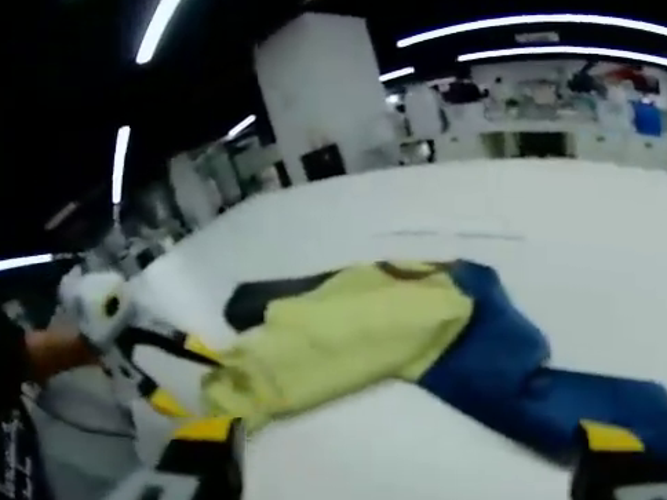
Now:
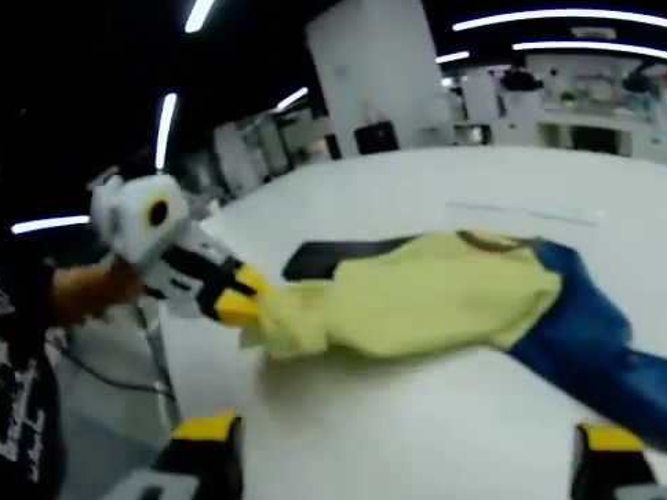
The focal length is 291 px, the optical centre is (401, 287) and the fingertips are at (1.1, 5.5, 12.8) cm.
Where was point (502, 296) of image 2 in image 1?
[412, 327]
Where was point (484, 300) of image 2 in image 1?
[398, 332]
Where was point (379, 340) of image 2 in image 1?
[299, 382]
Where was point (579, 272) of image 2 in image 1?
[493, 292]
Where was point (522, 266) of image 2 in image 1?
[439, 292]
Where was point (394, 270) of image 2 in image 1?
[319, 307]
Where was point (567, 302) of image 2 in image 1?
[476, 326]
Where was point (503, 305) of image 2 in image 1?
[412, 336]
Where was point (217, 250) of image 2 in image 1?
[164, 326]
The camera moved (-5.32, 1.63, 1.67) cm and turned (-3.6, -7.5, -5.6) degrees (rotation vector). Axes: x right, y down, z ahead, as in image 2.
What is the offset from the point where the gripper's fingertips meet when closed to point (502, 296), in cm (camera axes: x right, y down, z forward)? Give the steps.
In image 1: (412, 327)
Lens distortion: small
Without the rotation = (412, 327) rotated by (3.6, 7.5, 5.6) degrees = (447, 312)
Disparity in x = 447 - 502 = -55 px
Pixels from centre = 447 - 401 = 46 px
Depth = (focal length * move right - pixels from centre * move ahead) / disparity = (291 * (-5.32) - 46 * 1.67) / (-55) = (-1548.12 - 76.82) / (-55) = -1624.94 / (-55) = 29.5 cm
Right of the camera: about 10.7 cm
Down from the camera: about 1.0 cm
Offset = (right, down, depth) - fingertips = (10.7, 1.0, 29.5) - (1.1, 5.5, 12.8) = (9.6, -4.5, 16.7) cm
Between the fingers? no
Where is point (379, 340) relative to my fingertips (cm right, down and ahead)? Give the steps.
In image 1: (299, 382)
Lens distortion: too large to triangulate
Estimated depth: about 26.6 cm
Right of the camera = (x - centre x) * depth / focal length = (379 - 401) * 26.6 / 291 = -2.0 cm
Down from the camera = (y - centre y) * depth / focal length = (340 - 287) * 26.6 / 291 = 4.8 cm
Offset = (right, down, depth) - fingertips = (-2.0, 4.8, 26.6) - (1.1, 5.5, 12.8) = (-3.1, -0.7, 13.8) cm
Between the fingers? no
